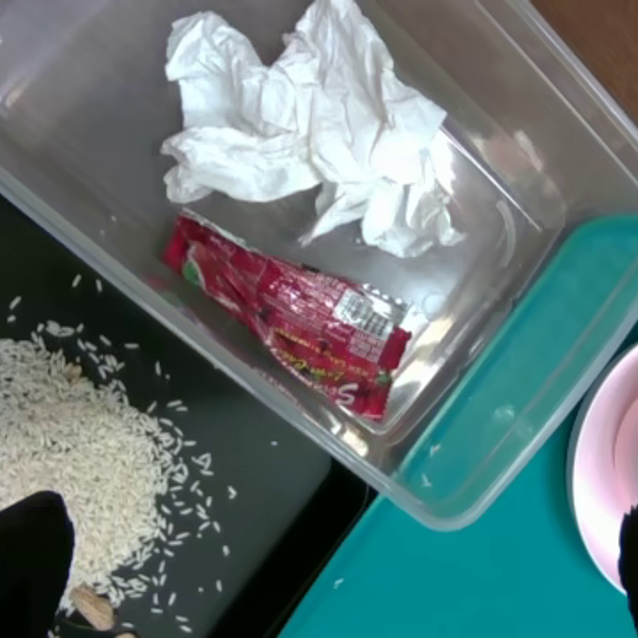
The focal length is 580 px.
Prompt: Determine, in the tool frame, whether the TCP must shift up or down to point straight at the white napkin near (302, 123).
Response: It's up in the gripper's frame.

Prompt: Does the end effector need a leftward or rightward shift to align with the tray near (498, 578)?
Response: Confirmed: right.

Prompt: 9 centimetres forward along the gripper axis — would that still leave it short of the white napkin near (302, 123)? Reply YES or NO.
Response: YES

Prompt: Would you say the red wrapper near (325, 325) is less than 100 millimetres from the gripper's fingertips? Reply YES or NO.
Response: NO

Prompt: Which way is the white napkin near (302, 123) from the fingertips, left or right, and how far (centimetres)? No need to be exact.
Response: Approximately 2 centimetres left.

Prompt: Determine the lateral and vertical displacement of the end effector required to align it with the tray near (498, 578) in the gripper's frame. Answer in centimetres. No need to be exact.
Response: Move 9 centimetres right and 23 centimetres down.

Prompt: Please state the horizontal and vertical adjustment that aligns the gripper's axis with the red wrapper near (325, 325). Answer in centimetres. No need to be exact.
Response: Move 1 centimetre left and 6 centimetres down.

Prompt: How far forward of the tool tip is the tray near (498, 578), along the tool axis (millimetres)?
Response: Approx. 178 millimetres.

